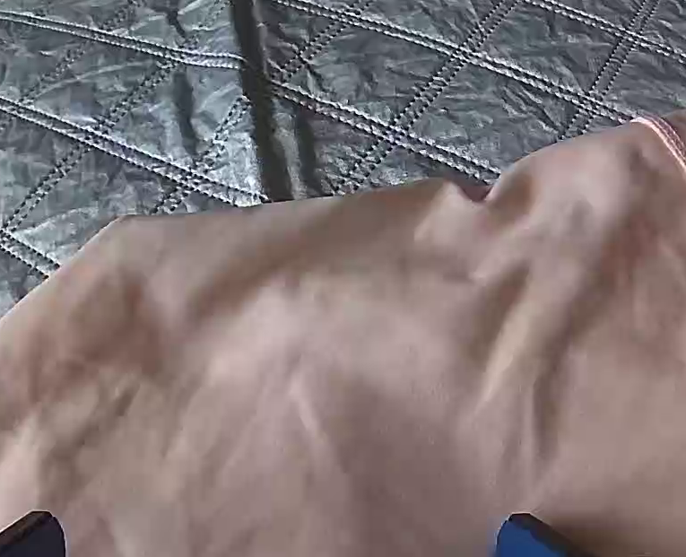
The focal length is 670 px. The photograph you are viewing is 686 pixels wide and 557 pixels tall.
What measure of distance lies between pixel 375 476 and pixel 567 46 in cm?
18.7

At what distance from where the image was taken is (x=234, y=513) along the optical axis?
0.154 m

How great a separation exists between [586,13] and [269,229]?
0.177 metres

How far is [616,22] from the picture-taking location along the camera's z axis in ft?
0.835

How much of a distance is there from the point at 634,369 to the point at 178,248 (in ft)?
0.410

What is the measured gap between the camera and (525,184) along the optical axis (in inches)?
7.50

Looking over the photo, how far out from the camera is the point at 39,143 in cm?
24.7

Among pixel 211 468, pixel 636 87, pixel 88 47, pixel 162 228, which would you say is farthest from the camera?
pixel 88 47

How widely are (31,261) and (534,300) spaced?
16.3 centimetres

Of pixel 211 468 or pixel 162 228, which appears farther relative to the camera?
pixel 162 228

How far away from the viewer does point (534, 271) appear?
176 mm

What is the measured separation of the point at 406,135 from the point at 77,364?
13.1cm

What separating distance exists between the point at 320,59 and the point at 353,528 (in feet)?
0.580

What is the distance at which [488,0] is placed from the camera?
10.44 inches

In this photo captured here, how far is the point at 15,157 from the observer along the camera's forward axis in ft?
0.801

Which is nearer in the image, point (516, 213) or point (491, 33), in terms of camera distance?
point (516, 213)

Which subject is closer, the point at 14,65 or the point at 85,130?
the point at 85,130

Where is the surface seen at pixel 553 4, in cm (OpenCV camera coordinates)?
(9.1, -12.0, 26.3)

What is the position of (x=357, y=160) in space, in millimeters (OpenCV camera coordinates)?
(5, -40, 222)

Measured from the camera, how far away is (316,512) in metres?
0.152

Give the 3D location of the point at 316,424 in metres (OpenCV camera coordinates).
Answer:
(-0.006, 0.036, 0.162)

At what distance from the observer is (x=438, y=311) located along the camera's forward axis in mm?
173

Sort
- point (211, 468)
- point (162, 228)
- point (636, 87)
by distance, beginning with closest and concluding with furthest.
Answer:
1. point (211, 468)
2. point (162, 228)
3. point (636, 87)
